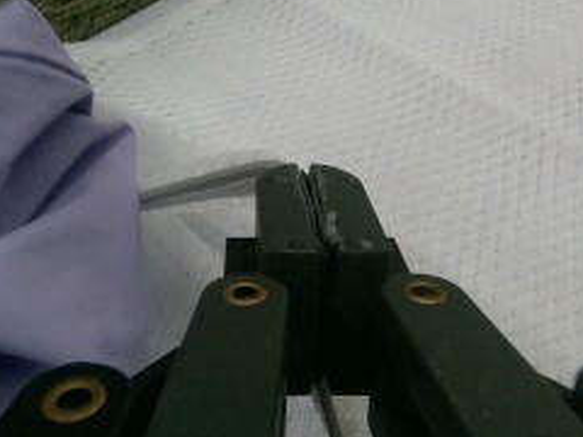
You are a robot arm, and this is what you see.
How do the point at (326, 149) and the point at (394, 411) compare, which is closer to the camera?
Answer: the point at (394, 411)
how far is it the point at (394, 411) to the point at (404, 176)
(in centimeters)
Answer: 14.1 centimetres
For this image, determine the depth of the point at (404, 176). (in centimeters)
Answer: 20.4 centimetres
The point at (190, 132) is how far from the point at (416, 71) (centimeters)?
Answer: 10.6 centimetres
